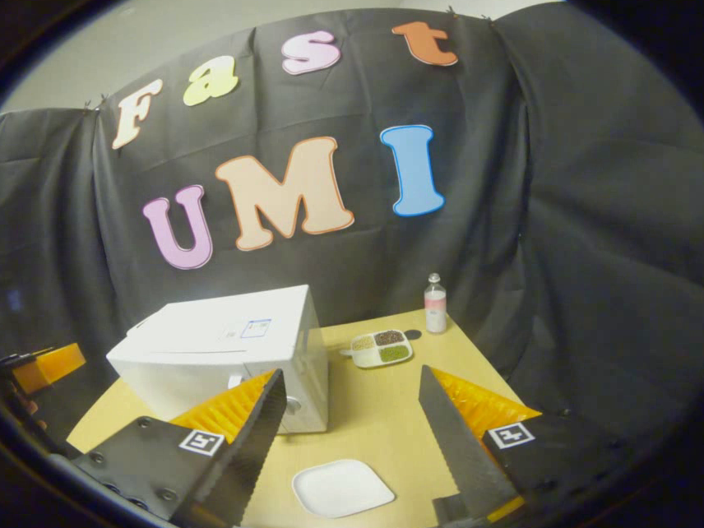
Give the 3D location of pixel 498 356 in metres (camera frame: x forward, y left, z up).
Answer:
(0.893, -0.602, -0.428)

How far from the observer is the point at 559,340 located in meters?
0.658

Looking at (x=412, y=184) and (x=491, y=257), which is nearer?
(x=412, y=184)

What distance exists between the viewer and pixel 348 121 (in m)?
0.677

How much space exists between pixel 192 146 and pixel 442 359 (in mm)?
998

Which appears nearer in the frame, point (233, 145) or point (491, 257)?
point (233, 145)

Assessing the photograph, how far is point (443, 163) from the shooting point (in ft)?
2.380

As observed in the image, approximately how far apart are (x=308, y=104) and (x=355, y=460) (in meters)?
1.011

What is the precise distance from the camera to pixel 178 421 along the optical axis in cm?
7.1

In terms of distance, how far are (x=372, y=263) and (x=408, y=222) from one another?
0.181 metres

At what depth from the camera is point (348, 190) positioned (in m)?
0.737

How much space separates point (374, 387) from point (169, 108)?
44.64 inches

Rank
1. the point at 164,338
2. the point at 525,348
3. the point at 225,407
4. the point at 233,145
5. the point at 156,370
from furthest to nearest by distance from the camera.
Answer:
1. the point at 525,348
2. the point at 233,145
3. the point at 164,338
4. the point at 156,370
5. the point at 225,407

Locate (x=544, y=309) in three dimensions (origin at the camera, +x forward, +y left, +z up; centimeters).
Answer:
(74.1, -68.9, -18.5)

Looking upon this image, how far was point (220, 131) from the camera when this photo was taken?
632 mm

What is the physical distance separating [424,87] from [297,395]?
0.993 metres

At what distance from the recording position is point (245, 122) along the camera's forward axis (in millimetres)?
640

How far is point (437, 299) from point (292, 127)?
699 mm

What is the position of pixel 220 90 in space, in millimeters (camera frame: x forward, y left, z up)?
(585, 421, 637)

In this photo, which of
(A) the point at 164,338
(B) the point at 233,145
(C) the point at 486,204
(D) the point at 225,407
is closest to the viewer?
(D) the point at 225,407

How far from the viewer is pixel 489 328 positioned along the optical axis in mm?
903

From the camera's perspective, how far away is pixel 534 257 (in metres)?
0.751

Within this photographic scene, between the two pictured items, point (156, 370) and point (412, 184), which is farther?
point (412, 184)
